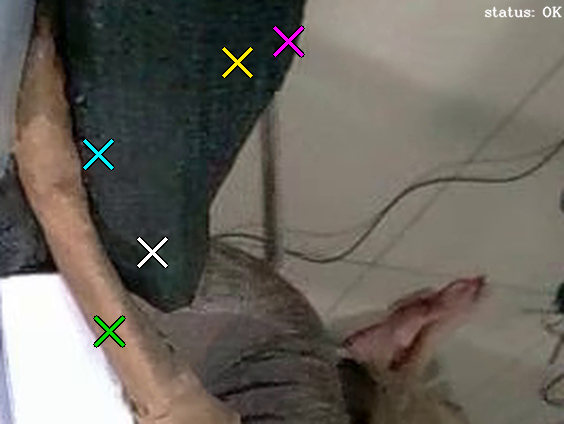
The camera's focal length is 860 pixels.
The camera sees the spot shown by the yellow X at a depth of 6 centimetres.
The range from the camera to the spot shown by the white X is 8 centimetres.
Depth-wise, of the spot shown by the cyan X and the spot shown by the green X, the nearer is the spot shown by the cyan X.
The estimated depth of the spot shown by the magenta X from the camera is 7 centimetres.
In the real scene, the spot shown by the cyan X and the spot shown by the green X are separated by 3 centimetres, point to point.
